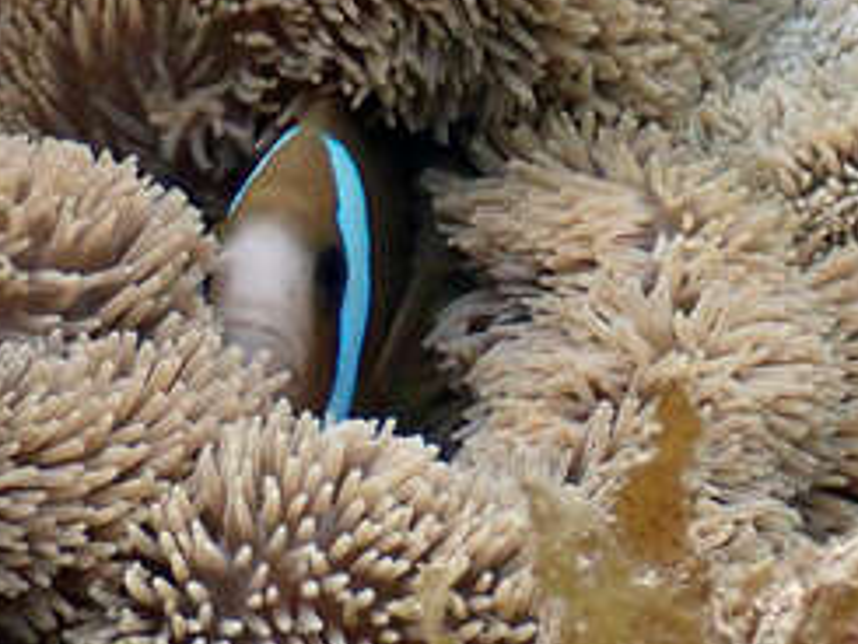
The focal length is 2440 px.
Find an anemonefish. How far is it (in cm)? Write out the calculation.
Location: (320, 264)
Endpoints: (313, 103), (330, 421)
Size in the image = sqrt((330 - 313)^2 + (421 - 103)^2) = 318 px
True size ≈ 5.0 cm
Depth = focal length * true size / size in the image = 2440 * 5.0 / 318 = 38.4 cm
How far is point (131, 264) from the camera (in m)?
0.361
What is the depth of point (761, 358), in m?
0.371
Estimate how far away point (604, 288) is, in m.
0.381
